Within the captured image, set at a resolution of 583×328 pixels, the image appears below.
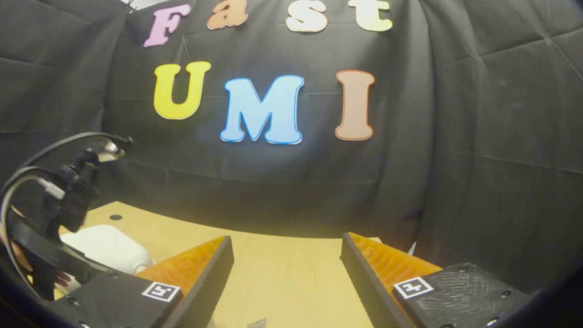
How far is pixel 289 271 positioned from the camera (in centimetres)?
53.7

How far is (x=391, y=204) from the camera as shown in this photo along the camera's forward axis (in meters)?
0.792

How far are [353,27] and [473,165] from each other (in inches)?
30.55

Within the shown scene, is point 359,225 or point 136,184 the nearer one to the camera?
point 359,225

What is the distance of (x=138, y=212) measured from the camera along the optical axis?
2.417 ft

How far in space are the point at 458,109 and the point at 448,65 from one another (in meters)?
0.215

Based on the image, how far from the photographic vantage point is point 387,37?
0.733 meters

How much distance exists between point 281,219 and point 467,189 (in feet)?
2.252

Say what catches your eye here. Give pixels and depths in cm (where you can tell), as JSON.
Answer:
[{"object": "suitcase", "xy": [108, 248]}, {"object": "table", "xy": [292, 283], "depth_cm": 49.0}]

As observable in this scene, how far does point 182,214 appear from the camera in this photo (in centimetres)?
89.1

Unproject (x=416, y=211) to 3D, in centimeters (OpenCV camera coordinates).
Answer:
(50.1, 23.2, 77.6)

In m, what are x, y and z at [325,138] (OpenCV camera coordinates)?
(0.125, -0.105, 0.799)

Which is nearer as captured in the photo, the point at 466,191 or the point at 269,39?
the point at 466,191

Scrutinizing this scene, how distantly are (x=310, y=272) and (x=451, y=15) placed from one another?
117.3 centimetres

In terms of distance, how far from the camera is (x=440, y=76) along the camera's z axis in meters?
0.672

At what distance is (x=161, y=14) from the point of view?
85.5 cm

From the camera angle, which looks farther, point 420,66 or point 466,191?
point 420,66

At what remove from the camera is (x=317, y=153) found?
80.7 cm
